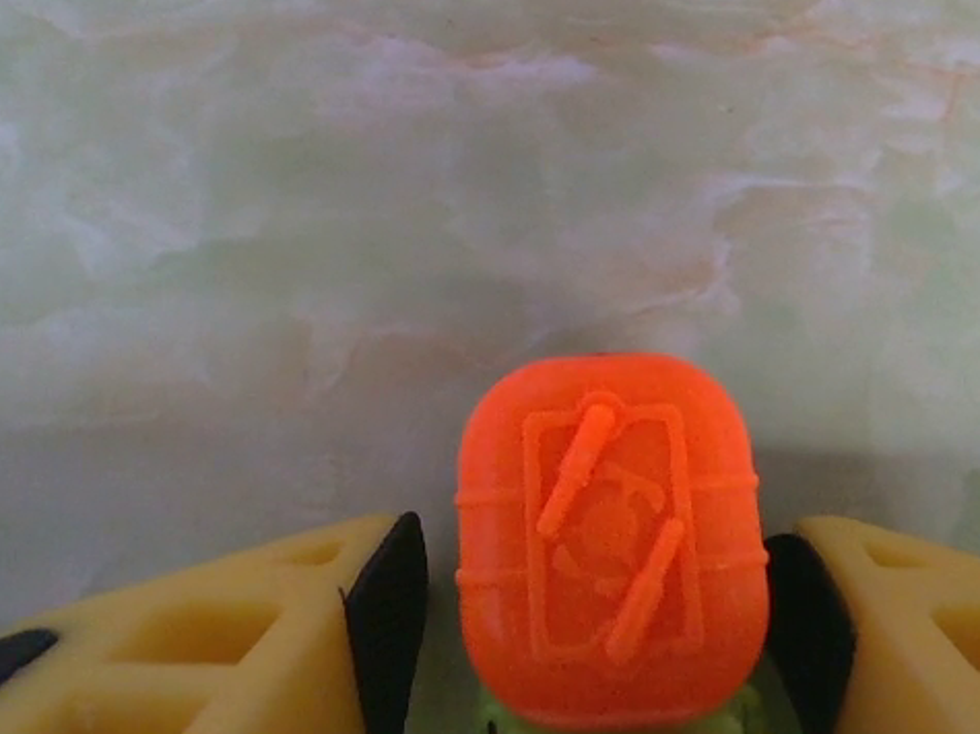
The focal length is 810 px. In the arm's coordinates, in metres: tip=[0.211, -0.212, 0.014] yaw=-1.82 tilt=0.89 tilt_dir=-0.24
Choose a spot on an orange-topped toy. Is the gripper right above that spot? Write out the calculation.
Orange-topped toy: pixel (609, 532)
Going straight down, the gripper lands at: (603, 506)
Gap right in the picture ≈ 0.001 m
Gap up in the picture ≈ -0.005 m
Picture right, in the arm's axes = (cos(yaw), sin(yaw)) = (cos(-1.82), sin(-1.82)) = (-0.247, -0.969)
Picture up, in the arm's axes = (-sin(yaw), cos(yaw)) = (0.969, -0.247)
Move = gap right × picture right + gap up × picture up = 0.001 × (-0.247, -0.969) + (-0.005) × (0.969, -0.247) = (-0.005, 0.000) m
Target = tip + move = (0.211, -0.212) + (-0.005, 0.000) = (0.206, -0.212) m
Length of the move = √((-0.005)² + 0.000²) = 0.005 m
Lined up (within 0.02 m)? 0.005 < 0.02, so yes
